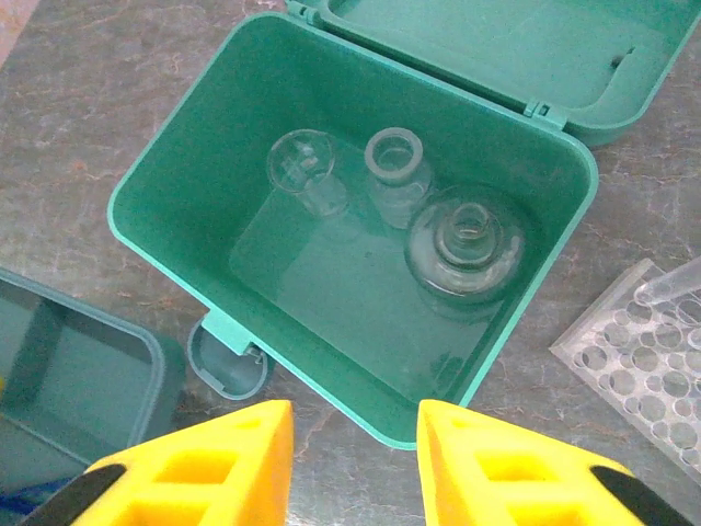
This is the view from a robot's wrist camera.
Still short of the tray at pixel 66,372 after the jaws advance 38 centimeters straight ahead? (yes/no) No.
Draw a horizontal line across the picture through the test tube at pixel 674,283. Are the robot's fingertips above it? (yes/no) No.
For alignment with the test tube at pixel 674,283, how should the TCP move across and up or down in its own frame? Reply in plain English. The alignment correction needed for the test tube at pixel 674,283 in the tool frame is 17.4 centimeters to the right and 4.0 centimeters down.
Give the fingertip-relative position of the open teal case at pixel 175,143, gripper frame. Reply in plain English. 10.5 centimeters to the left, 2.5 centimeters up and 18.6 centimeters forward in the hand's frame.
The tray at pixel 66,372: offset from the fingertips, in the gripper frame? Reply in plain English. In the end effector's frame, the offset from the fingertips to the tray at pixel 66,372 is 23.2 centimeters to the left, 15.7 centimeters down and 19.7 centimeters forward.
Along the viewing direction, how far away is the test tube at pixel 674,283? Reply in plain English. It's roughly 23.1 centimeters from the lens.
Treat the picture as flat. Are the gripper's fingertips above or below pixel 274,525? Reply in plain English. In the picture, the gripper's fingertips are above pixel 274,525.
